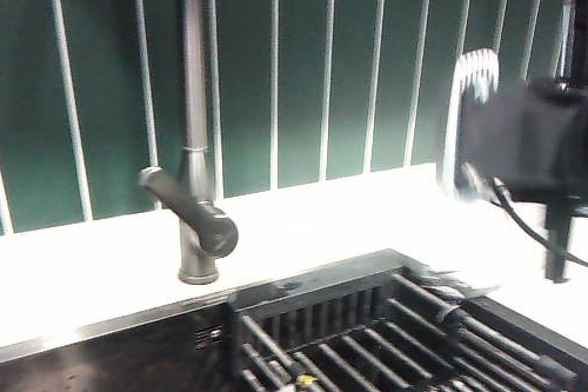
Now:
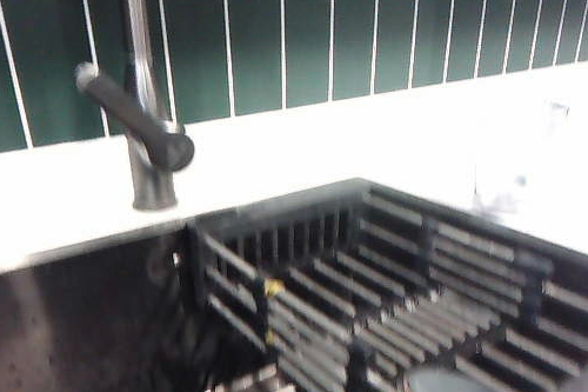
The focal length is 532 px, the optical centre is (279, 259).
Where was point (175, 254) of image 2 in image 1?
[215, 331]
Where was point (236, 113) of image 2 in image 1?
[278, 186]
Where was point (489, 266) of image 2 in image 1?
[513, 362]
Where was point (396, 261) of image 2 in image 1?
[424, 343]
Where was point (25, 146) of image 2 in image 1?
[85, 219]
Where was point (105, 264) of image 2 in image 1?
[151, 339]
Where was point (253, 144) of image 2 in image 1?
[291, 214]
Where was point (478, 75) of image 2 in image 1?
hidden
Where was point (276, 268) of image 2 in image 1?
[308, 344]
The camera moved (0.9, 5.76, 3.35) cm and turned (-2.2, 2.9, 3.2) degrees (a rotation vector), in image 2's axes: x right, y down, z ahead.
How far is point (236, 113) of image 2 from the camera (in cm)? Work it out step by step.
Same point in image 1: (278, 186)
Lens distortion: small
Corrected for the turn = (278, 186) rotated by (2.2, -2.9, -3.2) degrees = (246, 166)
Parallax in y = 166 − 113 = 53 px
Pixels from centre = 166 − 259 = -93 px
Depth = (focal length × move down − pixels from centre × move ahead) / parallax = (532 × 5.76 − (-93) × 3.35) / 53 = (3064.32 − (-311.55)) / 53 = 3375.87 / 53 = 63.7 cm
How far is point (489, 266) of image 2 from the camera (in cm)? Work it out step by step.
Same point in image 1: (513, 362)
Lens distortion: small
Corrected for the turn = (513, 362) rotated by (2.2, -2.9, -3.2) degrees = (485, 327)
Parallax in y = 327 − 266 = 61 px
Pixels from centre = 327 − 259 = 68 px
Depth = (focal length × move down − pixels from centre × move ahead) / parallax = (532 × 5.76 − 68 × 3.35) / 61 = (3064.32 − 227.8) / 61 = 2836.52 / 61 = 46.5 cm
